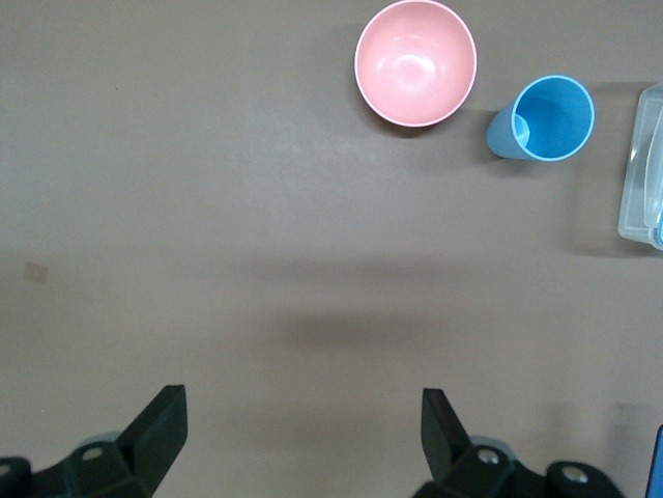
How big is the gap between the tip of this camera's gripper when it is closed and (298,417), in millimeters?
422

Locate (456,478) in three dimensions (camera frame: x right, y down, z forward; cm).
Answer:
(2.9, 5.5, 9.5)

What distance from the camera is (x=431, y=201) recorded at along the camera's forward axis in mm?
508

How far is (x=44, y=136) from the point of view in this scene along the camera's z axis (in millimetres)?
500

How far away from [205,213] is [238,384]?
0.234m

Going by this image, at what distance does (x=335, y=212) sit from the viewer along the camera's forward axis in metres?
0.510

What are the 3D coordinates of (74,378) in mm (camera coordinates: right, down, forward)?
(-356, 174, 543)

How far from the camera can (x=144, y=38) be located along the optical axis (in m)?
0.483

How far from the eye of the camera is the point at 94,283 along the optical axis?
52.5 centimetres

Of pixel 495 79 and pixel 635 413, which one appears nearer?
pixel 495 79

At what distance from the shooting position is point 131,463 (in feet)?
0.368

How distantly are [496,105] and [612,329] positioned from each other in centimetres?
33.3

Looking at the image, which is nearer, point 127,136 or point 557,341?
point 127,136

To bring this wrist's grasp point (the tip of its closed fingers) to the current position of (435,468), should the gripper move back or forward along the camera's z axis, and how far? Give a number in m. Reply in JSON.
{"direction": "back", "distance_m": 0.037}

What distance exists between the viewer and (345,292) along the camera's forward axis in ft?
1.719

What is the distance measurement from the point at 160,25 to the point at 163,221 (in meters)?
0.238

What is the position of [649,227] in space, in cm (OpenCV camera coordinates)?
(35.7, -2.6, 45.0)

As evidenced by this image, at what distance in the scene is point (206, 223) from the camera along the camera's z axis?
1.682ft

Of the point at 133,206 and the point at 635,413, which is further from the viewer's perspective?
the point at 635,413

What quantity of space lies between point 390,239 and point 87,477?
443 mm

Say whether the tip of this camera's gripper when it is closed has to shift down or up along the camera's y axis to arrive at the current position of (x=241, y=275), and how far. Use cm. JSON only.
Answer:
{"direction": "up", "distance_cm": 2.8}

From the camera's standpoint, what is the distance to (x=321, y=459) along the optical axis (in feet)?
1.827

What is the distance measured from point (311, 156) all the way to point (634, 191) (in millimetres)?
402

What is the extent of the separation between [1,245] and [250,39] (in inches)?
16.41

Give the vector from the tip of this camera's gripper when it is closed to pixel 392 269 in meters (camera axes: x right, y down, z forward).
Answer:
(0.086, -0.036, 0.356)
